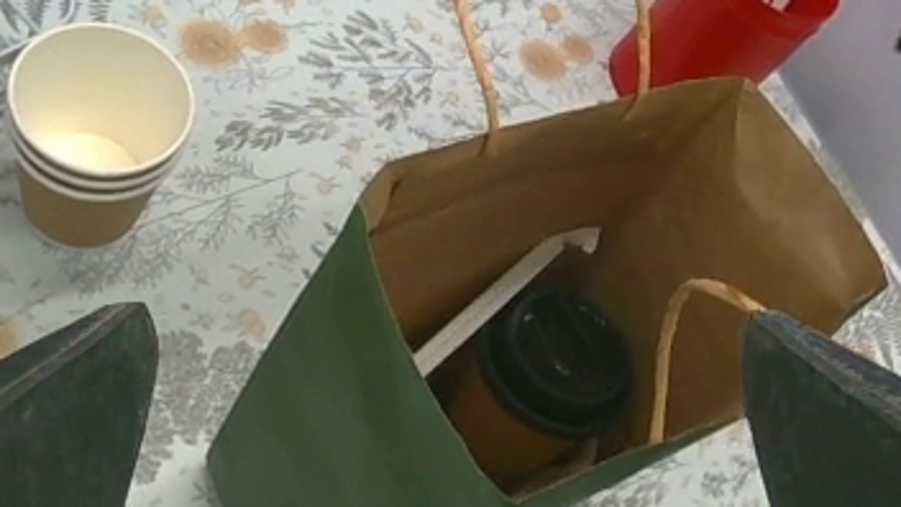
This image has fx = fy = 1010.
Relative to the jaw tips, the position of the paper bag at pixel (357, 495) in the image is lower.
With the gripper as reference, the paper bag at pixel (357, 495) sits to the left.
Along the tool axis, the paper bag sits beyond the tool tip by 8 centimeters.
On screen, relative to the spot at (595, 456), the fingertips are higher.
